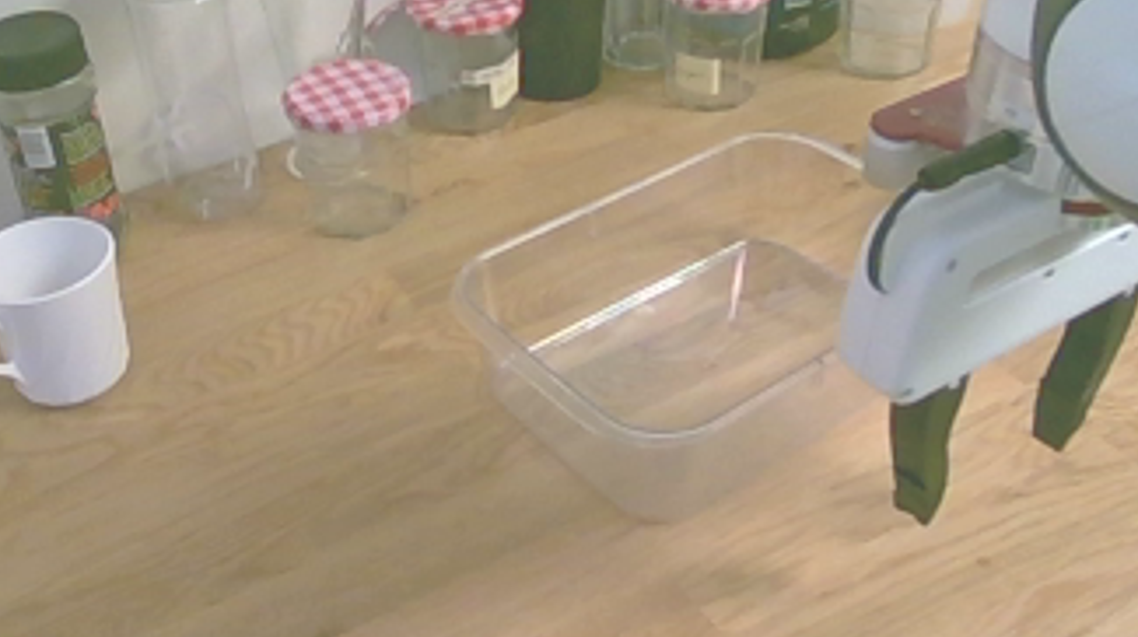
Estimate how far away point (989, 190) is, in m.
0.501
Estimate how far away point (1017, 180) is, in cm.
50.1
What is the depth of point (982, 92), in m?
0.503
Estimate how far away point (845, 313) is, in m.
0.522
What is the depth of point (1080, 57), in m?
0.365
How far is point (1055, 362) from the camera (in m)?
0.622
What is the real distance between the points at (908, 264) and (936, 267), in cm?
1.0
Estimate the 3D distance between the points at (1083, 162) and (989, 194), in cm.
12.1
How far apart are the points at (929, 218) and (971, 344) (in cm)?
6.4
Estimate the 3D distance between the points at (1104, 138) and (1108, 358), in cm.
27.7
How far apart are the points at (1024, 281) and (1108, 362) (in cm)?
12.0
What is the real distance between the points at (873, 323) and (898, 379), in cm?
2.3
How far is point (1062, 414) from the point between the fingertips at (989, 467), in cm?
4.3
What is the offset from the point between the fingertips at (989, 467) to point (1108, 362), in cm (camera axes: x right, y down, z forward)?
4.7, -4.9, -1.5
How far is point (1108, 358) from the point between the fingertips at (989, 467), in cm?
7.1
